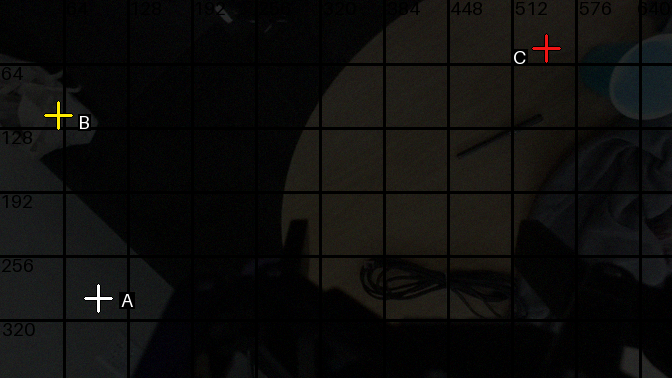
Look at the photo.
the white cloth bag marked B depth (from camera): 1.3 m.
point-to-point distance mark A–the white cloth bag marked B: 0.7 m.
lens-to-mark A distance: 1.4 m.
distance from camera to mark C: 0.5 m.
